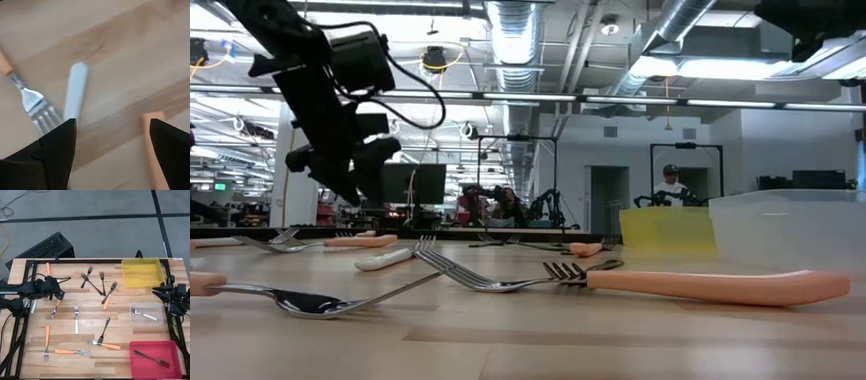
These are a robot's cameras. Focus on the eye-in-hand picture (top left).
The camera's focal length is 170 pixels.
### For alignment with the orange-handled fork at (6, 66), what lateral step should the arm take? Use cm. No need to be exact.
Left: 11 centimetres.

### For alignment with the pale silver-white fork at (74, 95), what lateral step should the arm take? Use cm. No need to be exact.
Left: 3 centimetres.

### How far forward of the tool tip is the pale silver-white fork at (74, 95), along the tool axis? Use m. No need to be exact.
0.07 metres.

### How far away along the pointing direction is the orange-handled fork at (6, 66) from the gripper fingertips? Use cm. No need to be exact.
9 centimetres.

